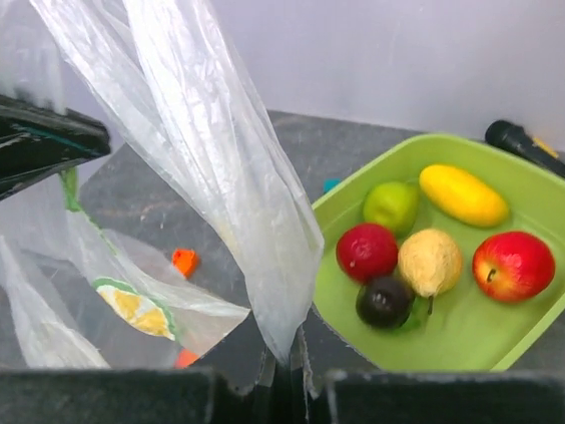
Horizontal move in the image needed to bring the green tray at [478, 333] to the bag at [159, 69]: left.
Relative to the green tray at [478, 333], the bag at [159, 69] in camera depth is closer.
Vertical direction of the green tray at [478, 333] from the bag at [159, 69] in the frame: down
